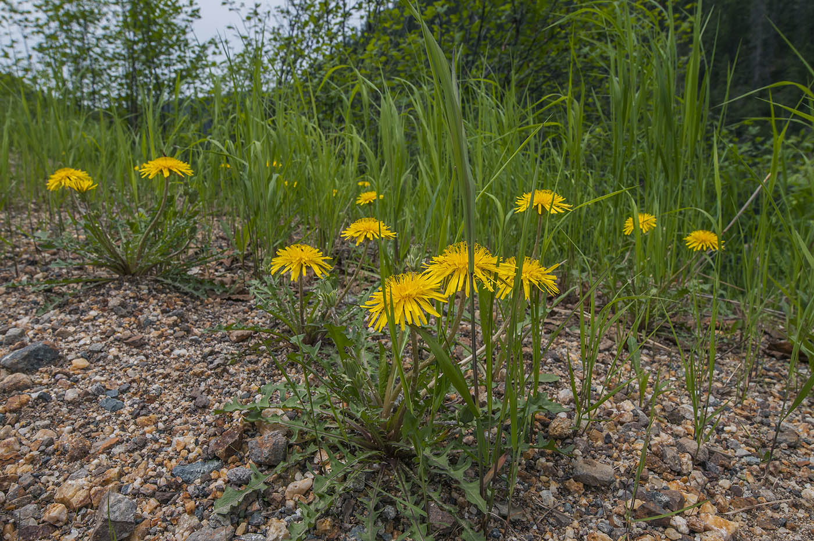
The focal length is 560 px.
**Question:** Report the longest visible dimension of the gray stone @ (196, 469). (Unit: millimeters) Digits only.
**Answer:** 31

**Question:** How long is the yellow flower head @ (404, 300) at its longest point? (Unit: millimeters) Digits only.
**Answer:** 35

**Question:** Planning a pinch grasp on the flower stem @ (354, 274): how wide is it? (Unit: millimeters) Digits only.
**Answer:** 4

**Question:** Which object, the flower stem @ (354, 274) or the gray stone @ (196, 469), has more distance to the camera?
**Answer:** flower stem

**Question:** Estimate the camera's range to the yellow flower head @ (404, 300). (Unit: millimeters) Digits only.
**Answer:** 274

